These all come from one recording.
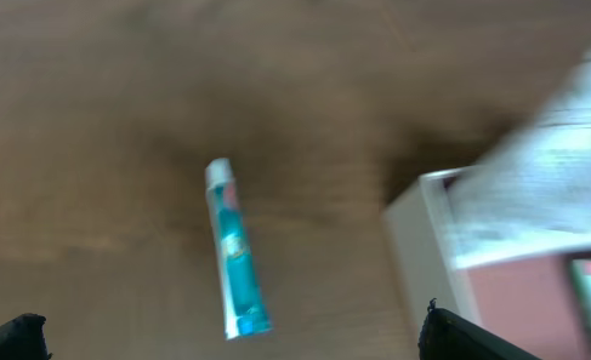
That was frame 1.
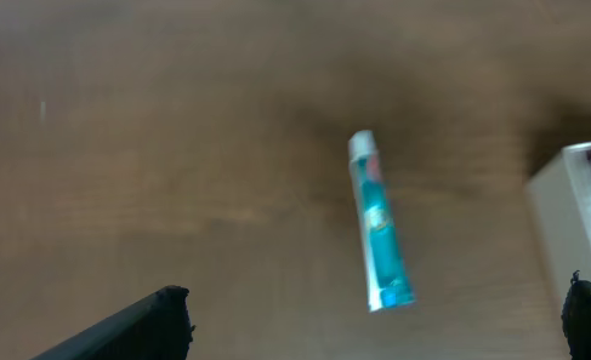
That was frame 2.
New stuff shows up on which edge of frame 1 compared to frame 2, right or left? right
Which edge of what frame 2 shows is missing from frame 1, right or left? left
